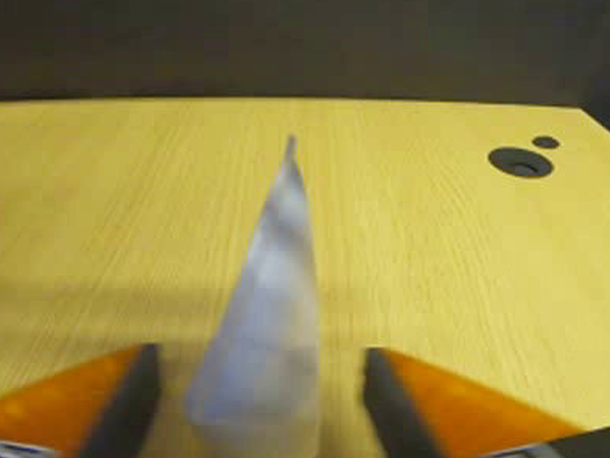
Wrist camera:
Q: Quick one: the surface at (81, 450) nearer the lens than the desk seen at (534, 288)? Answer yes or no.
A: Yes.
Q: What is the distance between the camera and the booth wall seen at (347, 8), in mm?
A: 395
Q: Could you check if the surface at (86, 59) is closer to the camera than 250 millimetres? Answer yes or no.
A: No.
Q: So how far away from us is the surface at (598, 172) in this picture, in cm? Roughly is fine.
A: 38
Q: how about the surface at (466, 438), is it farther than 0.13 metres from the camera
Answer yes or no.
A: No.
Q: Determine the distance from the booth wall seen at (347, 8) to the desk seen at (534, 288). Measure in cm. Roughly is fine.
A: 32
